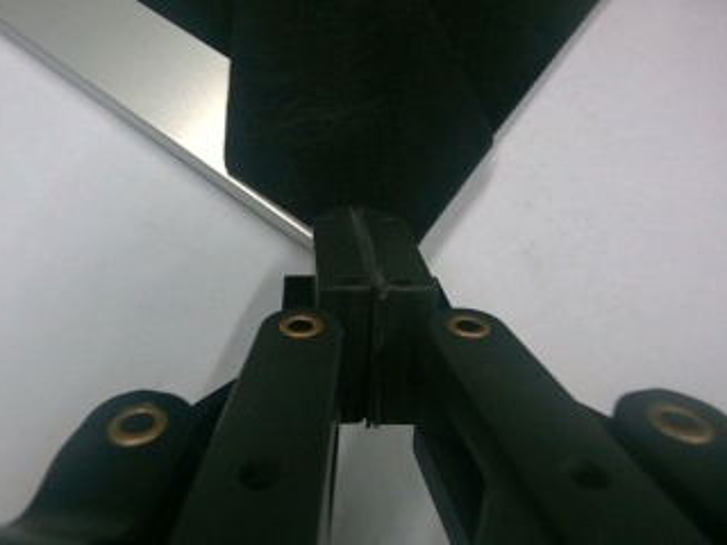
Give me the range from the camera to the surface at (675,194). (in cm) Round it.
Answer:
~14 cm
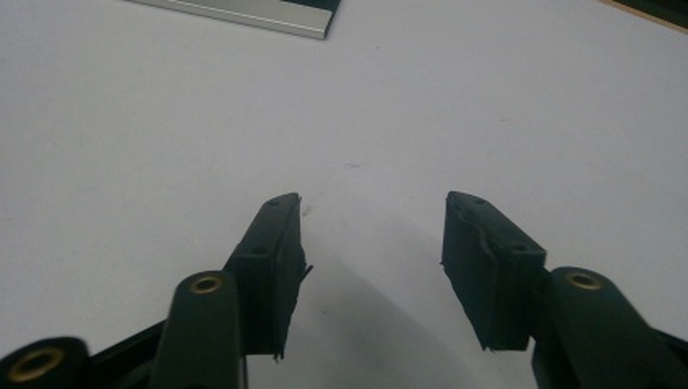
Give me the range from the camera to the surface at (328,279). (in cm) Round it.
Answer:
~13 cm
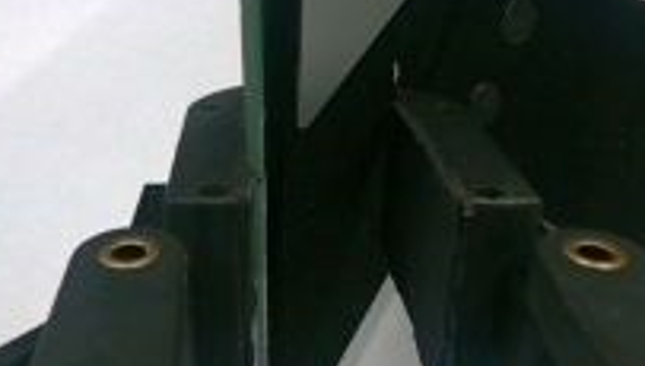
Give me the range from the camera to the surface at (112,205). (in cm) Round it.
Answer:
~24 cm
